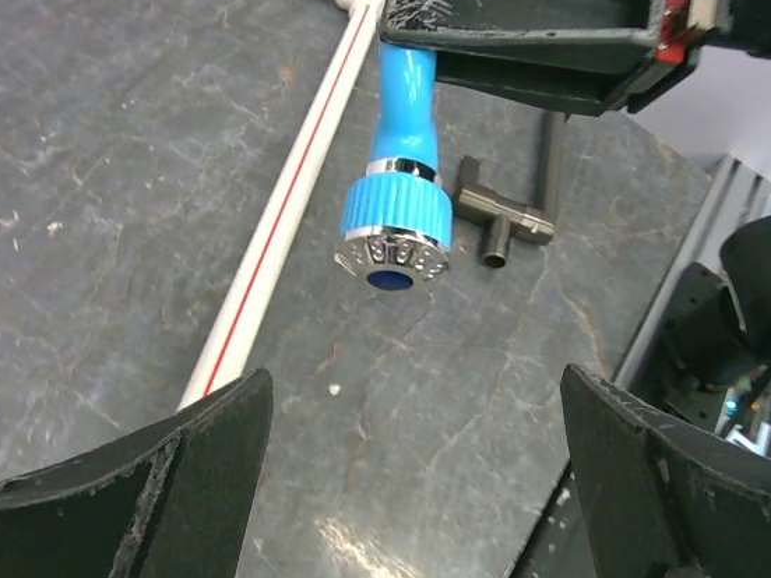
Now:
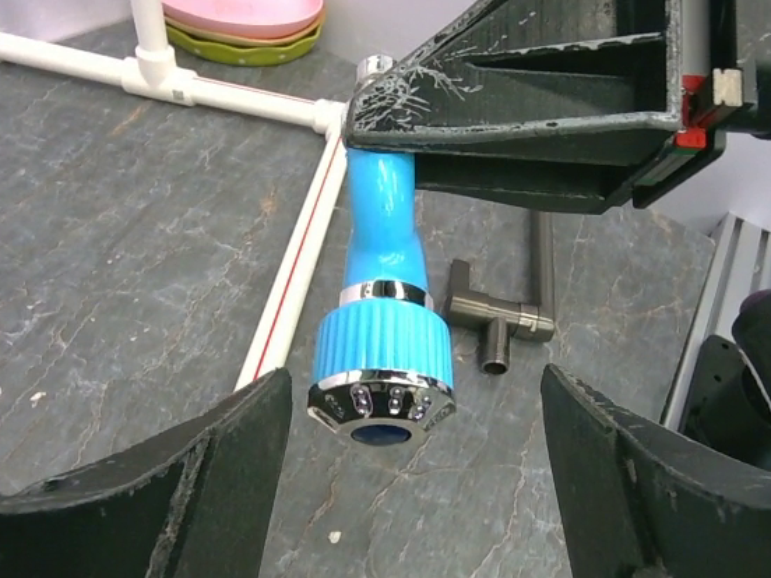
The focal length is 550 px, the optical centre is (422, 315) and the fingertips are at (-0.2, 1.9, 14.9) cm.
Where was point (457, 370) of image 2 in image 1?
[458, 258]
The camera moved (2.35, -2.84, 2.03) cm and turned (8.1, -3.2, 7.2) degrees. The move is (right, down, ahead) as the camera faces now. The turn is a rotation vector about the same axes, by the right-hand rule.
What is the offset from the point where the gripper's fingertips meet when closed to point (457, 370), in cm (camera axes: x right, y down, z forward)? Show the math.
In image 1: (458, 258)
Lens distortion: small
With the camera's turn undone = (458, 258) rotated by (-8.1, 3.2, -7.2) degrees = (486, 330)
Disparity in y = 330 - 370 = -40 px
Pixels from centre = 330 - 315 = 15 px
Depth = (focal length * move down - pixels from centre * move ahead) / disparity = (550 * (-2.84) - 15 * 2.03) / (-40) = (-1562 - 30.45) / (-40) = -1592.45 / (-40) = 39.8 cm
Right of the camera = (x - centre x) * depth / focal length = (457 - 422) * 39.8 / 550 = 2.5 cm
Down from the camera = (y - centre y) * depth / focal length = (370 - 315) * 39.8 / 550 = 4.0 cm
From the fingertips = (right, down, depth) - fingertips = (2.5, 4.0, 39.8) - (-0.2, 1.9, 14.9) = (2.7, 2.1, 24.9) cm
If I closed now, would that point be between the fingertips? no
